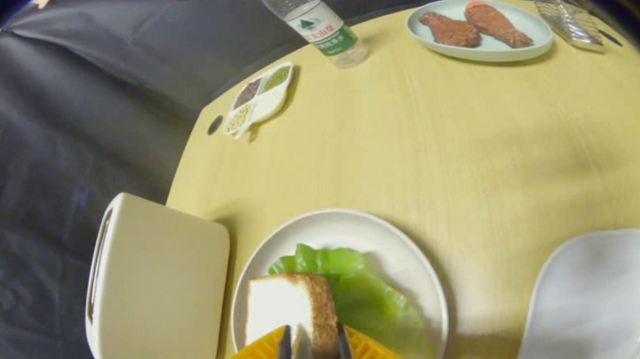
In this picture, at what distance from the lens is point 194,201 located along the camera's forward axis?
481mm

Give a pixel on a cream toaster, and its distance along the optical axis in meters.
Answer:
[157,281], 0.224 meters

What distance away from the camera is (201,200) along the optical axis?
18.30 inches

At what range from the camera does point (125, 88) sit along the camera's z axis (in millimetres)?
627

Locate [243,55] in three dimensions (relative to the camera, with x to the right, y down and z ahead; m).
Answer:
(-0.202, -0.400, 0.644)

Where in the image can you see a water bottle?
[313, 16]

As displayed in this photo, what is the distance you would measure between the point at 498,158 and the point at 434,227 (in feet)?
0.301

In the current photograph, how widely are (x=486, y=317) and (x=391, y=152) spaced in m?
0.195

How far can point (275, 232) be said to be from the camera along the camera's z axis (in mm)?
263

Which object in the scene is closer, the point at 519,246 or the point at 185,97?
the point at 519,246

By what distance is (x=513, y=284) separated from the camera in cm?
14.4

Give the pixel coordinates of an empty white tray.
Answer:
(591, 315)

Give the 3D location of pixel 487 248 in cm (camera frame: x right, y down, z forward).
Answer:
(12.9, 5.4, 17.0)

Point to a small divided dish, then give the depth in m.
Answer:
(259, 97), 0.476 m

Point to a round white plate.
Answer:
(394, 249)

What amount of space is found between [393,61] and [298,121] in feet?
0.560

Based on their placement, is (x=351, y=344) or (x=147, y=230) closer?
(x=351, y=344)

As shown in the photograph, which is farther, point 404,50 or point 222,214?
point 222,214

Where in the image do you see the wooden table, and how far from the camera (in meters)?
[481,144], 0.211 meters

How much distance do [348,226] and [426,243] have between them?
70mm

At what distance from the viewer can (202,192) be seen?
47.5cm

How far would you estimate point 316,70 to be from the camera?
43.5cm

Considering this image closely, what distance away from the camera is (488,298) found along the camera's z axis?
5.88 inches
